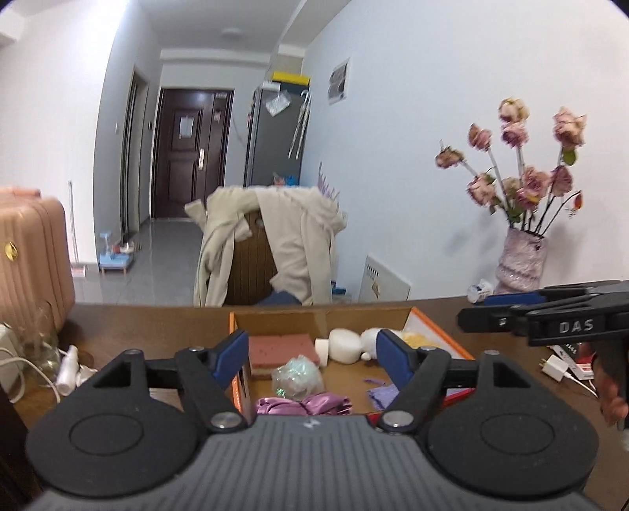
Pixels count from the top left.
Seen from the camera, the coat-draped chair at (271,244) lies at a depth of 105.1 cm.
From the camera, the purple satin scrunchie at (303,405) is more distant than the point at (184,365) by 22.0 cm.
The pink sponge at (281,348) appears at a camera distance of 41.2 cm.
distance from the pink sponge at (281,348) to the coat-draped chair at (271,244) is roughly 67.5 cm
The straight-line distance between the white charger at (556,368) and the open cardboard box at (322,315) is 47.8 cm.
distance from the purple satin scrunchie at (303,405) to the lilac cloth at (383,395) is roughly 11.7 cm
